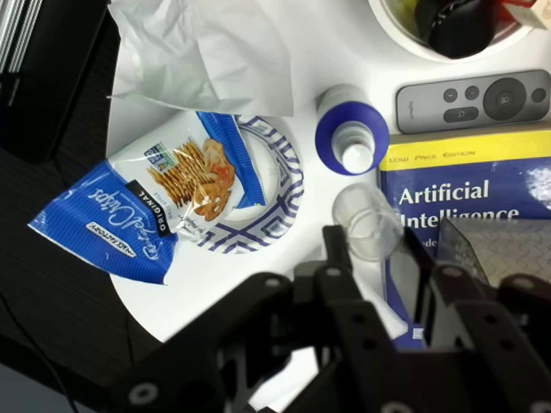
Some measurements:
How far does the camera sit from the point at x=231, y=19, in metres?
0.366m
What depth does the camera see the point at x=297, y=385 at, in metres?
0.510m
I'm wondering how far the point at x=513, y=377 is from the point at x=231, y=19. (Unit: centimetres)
35.8cm
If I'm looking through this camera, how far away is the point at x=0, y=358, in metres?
1.528m
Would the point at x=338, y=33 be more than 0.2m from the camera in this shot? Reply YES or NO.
YES
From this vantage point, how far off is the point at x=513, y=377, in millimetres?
76mm
